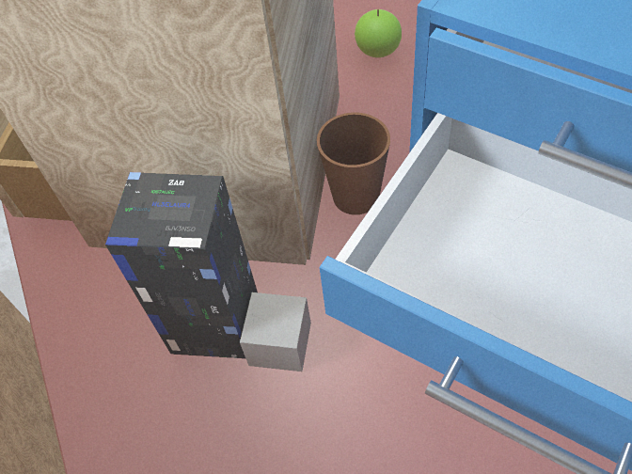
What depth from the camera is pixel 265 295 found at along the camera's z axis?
0.648 meters

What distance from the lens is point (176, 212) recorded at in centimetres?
53.0

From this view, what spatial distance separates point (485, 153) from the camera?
64.1cm

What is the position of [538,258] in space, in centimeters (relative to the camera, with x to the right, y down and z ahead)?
(19.4, 1.8, 58.8)

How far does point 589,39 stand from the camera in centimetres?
48.0

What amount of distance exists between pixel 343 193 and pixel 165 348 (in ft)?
0.790

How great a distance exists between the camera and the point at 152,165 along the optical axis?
2.042 ft

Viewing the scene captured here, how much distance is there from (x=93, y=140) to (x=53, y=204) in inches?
6.76

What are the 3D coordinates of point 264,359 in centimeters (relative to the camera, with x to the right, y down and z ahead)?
(-4.8, 11.6, 64.7)

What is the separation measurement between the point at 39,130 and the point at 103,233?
15.8 cm

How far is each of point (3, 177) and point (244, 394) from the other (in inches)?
13.23

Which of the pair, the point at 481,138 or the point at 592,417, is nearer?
the point at 592,417

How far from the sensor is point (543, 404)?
48.1 cm

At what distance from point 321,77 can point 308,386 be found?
31.3 centimetres

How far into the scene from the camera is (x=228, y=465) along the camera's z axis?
61.4 cm

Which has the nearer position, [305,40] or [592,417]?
[592,417]

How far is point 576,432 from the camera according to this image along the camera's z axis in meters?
0.484

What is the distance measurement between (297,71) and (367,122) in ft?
0.514

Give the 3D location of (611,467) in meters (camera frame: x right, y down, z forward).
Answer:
(0.258, 0.201, 0.584)

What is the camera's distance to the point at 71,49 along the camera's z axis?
1.700 ft
